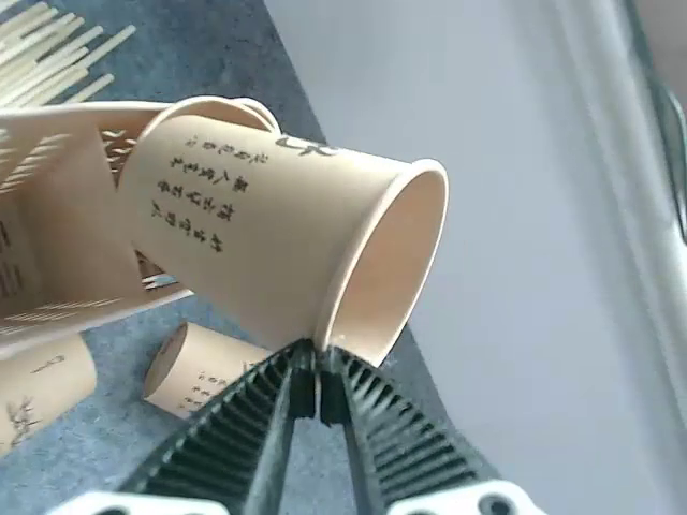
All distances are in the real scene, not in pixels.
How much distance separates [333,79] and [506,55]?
0.527ft

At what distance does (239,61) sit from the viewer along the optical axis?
0.419 metres

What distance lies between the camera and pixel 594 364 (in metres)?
0.414

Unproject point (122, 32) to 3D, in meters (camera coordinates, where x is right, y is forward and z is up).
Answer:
(-0.168, 0.354, 0.165)

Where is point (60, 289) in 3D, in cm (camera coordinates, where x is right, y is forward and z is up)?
(-16.5, 27.4, -1.7)

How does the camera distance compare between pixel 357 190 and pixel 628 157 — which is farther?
pixel 628 157

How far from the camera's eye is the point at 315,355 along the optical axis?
122 millimetres

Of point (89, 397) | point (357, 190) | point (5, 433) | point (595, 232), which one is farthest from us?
point (595, 232)

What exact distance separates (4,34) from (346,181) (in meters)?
0.299

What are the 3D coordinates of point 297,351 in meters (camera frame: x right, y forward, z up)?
(-0.014, 0.119, -0.023)

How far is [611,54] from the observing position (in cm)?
28.4

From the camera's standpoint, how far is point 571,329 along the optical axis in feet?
1.353

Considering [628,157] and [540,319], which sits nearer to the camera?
[628,157]

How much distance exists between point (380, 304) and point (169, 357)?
6.88 inches

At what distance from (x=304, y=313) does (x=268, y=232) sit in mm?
26

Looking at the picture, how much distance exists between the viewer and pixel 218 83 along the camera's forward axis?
0.402 m

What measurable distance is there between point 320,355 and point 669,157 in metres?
0.282

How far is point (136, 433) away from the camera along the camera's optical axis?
1.040ft

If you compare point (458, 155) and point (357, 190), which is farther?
point (458, 155)

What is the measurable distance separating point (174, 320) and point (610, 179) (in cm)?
32.0

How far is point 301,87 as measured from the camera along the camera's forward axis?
46.2cm

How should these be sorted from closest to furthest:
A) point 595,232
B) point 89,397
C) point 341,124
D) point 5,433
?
point 5,433 → point 89,397 → point 595,232 → point 341,124

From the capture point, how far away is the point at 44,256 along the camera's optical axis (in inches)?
10.91
